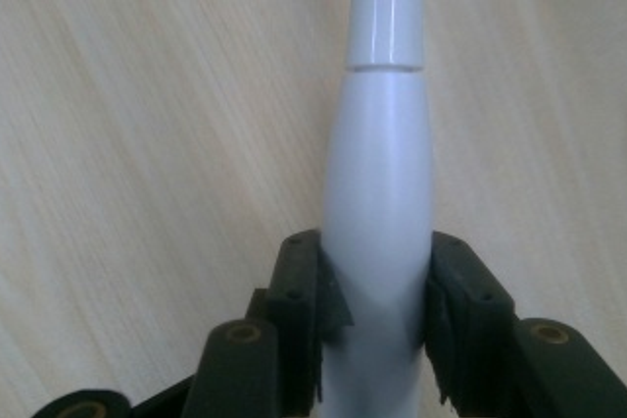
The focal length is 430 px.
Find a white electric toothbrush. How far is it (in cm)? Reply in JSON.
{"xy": [377, 185], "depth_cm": 8.2}
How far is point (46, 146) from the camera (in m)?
0.13
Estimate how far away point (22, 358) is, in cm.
13.8
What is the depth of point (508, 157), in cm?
13.9
